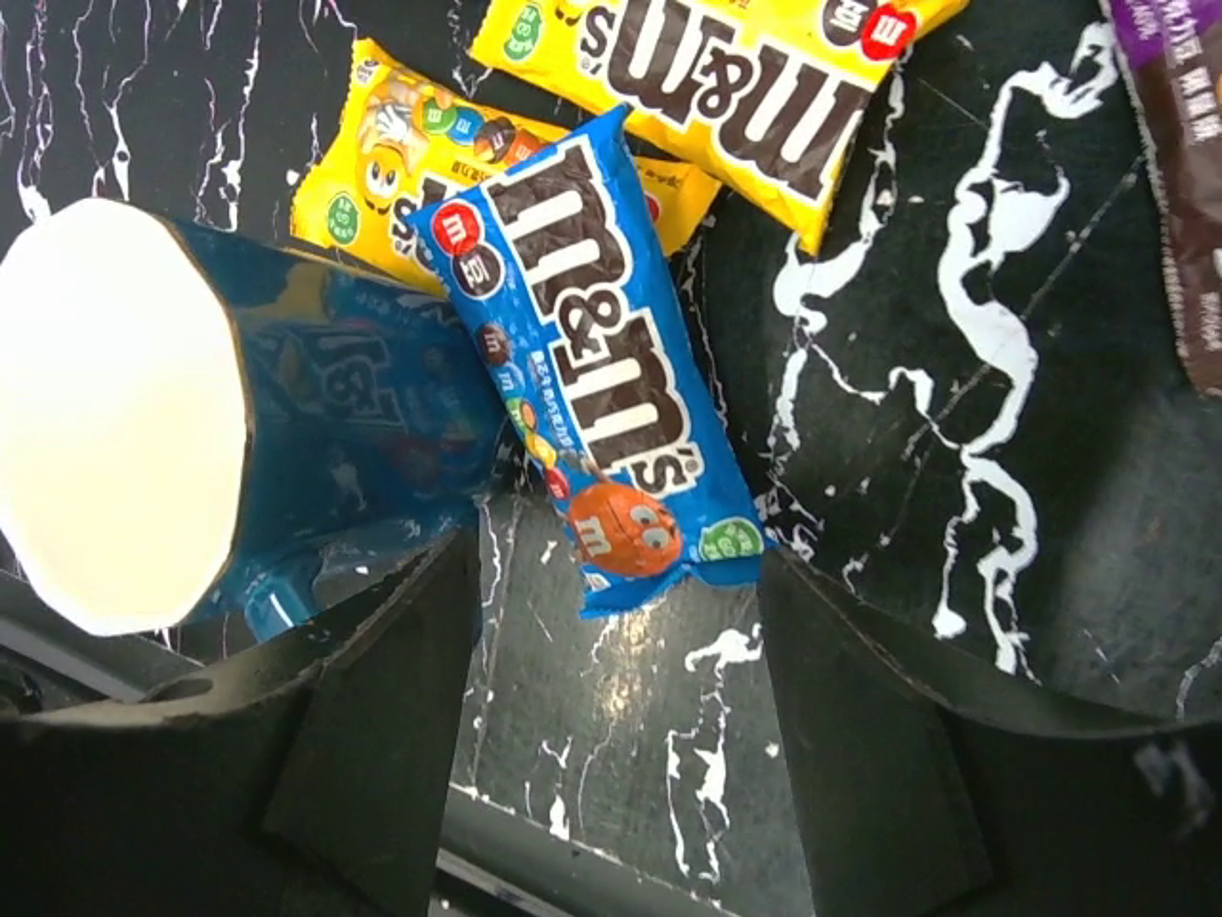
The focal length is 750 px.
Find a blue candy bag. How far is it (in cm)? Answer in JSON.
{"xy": [545, 253], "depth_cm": 17.4}
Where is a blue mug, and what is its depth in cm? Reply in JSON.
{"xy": [235, 415], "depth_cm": 12.5}
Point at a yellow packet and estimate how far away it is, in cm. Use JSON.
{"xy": [753, 90], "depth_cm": 17.5}
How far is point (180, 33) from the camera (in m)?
0.283
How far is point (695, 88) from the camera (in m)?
0.183
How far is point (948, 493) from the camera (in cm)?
18.3
